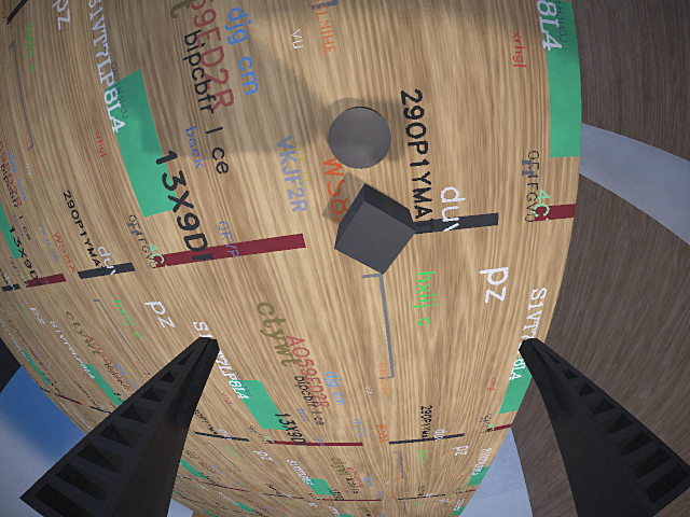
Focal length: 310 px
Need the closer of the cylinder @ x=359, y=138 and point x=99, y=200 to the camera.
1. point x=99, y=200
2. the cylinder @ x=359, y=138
2. the cylinder @ x=359, y=138

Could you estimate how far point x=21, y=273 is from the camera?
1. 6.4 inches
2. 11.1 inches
2. 11.1 inches

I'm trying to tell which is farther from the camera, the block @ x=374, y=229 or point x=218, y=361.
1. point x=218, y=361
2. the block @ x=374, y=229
1. point x=218, y=361

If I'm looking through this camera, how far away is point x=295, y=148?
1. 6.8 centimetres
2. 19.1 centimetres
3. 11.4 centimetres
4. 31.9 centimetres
2. 19.1 centimetres

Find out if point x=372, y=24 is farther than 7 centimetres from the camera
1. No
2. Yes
2. Yes

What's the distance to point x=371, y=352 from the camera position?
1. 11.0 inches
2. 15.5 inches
1. 11.0 inches

